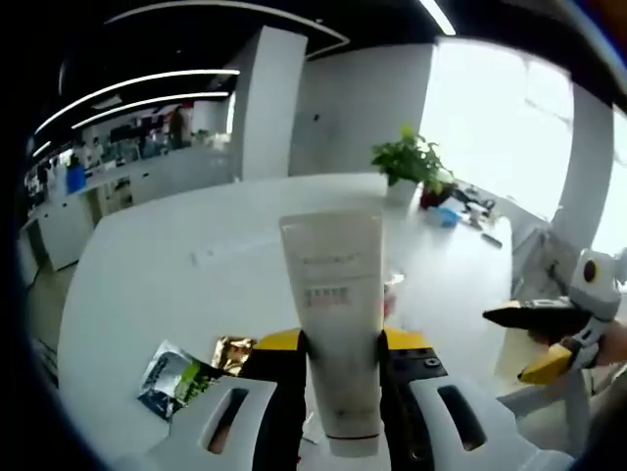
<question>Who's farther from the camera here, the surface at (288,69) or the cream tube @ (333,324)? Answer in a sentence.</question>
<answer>Of the surface at (288,69) and the cream tube @ (333,324), the more remote from the camera is the surface at (288,69).</answer>
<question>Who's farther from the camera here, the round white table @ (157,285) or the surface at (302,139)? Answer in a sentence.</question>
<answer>Of the round white table @ (157,285) and the surface at (302,139), the more remote from the camera is the surface at (302,139).</answer>
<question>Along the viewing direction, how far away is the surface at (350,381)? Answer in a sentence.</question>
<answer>From where the picture was taken, the surface at (350,381) is about 9.2 centimetres away.</answer>
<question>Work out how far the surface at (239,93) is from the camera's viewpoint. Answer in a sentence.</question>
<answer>The surface at (239,93) lies at roughly 197.3 centimetres from the camera.</answer>
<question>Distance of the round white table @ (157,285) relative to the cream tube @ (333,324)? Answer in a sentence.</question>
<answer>The real-world distance between the cream tube @ (333,324) and the round white table @ (157,285) is approximately 41.9 centimetres.</answer>
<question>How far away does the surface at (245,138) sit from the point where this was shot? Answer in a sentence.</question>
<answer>The surface at (245,138) lies at roughly 215.0 centimetres from the camera.</answer>
